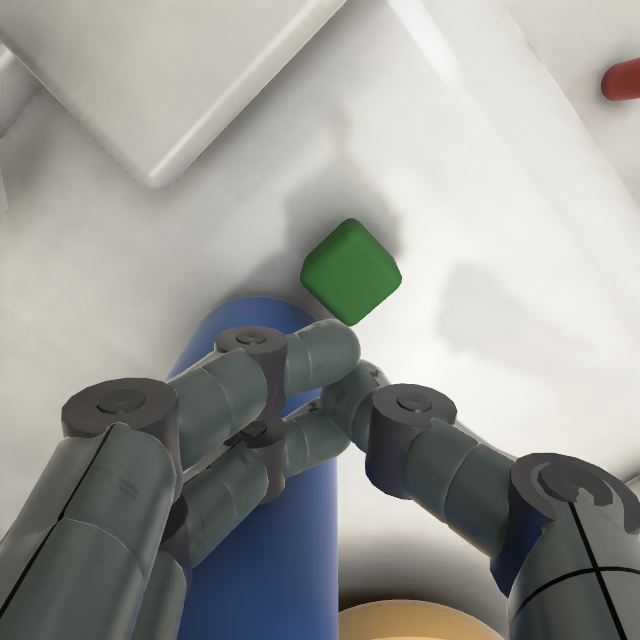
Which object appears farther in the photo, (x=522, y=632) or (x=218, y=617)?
(x=218, y=617)

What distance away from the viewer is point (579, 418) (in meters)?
0.249

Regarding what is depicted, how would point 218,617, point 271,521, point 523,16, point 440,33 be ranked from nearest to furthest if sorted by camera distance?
point 218,617 < point 271,521 < point 440,33 < point 523,16

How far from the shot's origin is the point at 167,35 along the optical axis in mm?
154

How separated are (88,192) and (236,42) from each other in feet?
0.348

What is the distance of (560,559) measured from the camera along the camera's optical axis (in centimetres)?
6.5

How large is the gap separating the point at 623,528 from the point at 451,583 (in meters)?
0.262

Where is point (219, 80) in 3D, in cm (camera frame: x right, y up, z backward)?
(-3.3, 7.9, -15.8)

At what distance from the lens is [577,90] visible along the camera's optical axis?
85.1cm

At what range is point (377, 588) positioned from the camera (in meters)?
0.298

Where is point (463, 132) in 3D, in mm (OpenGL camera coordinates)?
(61, 79, -202)

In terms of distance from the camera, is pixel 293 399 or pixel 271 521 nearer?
pixel 271 521

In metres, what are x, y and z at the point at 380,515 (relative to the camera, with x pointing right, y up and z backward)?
(0.035, -0.114, -0.277)

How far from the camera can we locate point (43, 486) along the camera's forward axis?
0.201 feet

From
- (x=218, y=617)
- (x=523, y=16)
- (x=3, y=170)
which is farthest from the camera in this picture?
(x=523, y=16)

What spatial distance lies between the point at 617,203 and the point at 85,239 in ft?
0.823

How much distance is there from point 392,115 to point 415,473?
0.522 ft

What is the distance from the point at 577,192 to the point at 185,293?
187 mm

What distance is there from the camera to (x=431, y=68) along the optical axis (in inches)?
7.63

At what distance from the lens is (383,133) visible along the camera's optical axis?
203mm

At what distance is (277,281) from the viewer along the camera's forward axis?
22.9 cm

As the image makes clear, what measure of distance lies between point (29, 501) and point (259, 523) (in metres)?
0.061

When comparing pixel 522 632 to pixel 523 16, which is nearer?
pixel 522 632
